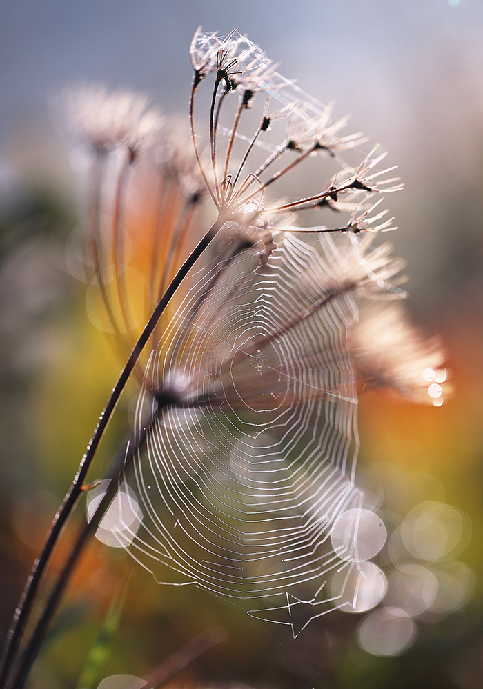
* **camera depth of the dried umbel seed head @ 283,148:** 22.0 centimetres.
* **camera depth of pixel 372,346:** 31.4 centimetres.
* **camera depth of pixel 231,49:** 21.6 centimetres.
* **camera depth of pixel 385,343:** 30.9 centimetres.
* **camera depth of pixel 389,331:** 31.6 centimetres.
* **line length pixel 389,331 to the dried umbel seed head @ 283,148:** 12.5 centimetres.
